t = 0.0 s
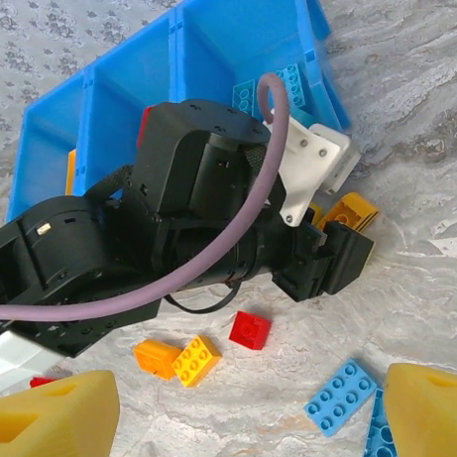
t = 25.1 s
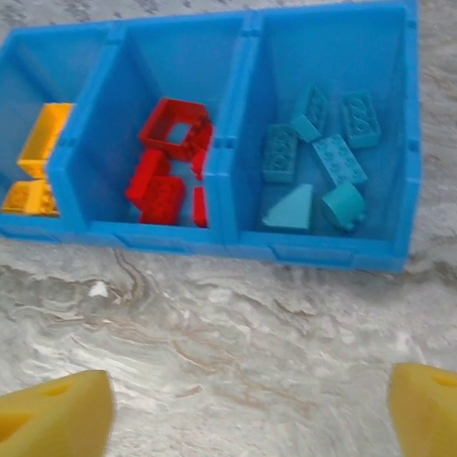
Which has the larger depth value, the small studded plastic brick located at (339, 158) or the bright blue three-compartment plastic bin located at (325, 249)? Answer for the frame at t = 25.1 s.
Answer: small studded plastic brick
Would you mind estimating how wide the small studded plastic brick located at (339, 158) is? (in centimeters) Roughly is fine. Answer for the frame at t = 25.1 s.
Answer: 3
